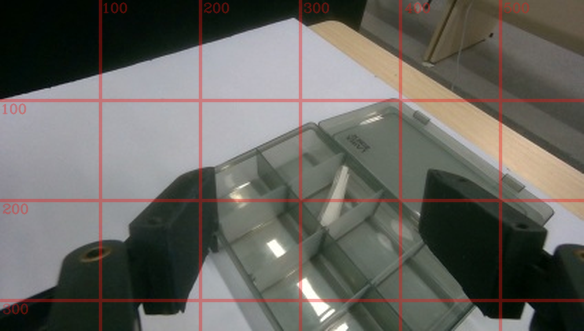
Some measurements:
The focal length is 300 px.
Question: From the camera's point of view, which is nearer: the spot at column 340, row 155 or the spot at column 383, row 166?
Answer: The spot at column 340, row 155

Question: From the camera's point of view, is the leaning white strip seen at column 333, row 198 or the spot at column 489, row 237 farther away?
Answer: The leaning white strip seen at column 333, row 198

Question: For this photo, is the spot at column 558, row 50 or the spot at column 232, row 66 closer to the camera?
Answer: The spot at column 232, row 66

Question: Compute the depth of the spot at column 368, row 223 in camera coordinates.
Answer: 270 millimetres

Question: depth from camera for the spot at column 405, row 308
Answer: 227 millimetres

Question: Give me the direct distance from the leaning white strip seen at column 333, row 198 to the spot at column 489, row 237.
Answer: 192 millimetres

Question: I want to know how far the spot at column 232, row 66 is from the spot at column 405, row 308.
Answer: 356 millimetres

